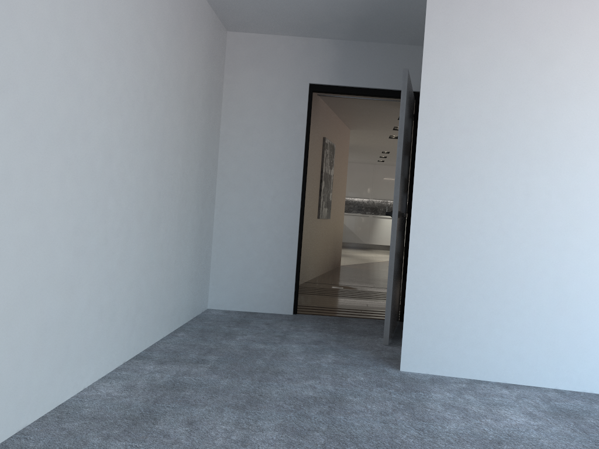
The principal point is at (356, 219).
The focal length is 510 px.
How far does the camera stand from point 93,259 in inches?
97.9

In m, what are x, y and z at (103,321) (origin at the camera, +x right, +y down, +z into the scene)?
(-1.29, 0.52, 2.63)

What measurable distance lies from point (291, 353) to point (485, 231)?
1.47 meters

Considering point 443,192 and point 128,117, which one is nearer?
point 128,117

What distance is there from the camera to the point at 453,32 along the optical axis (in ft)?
10.2

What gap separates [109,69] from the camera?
250 centimetres

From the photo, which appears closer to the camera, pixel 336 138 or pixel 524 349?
pixel 524 349

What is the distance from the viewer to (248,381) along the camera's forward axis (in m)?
2.76

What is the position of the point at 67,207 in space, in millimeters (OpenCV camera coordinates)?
(-1247, -50, 2225)

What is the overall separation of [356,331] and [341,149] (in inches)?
198

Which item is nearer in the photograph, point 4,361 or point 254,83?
point 4,361

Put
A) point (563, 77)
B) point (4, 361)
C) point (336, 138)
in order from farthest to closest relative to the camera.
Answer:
point (336, 138)
point (563, 77)
point (4, 361)

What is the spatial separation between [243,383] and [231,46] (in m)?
3.12

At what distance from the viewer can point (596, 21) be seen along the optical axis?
3.00 metres

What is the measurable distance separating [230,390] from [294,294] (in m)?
2.09

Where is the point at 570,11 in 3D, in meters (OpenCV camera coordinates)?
(1.26, -1.22, 3.02)

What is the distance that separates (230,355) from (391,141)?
7813mm

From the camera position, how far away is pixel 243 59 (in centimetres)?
462

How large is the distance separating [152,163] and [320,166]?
4.26 meters

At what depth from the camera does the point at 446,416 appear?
2.47m

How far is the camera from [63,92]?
2.13 metres

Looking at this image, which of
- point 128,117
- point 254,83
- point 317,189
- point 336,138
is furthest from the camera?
point 336,138

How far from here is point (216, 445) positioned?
6.54 feet
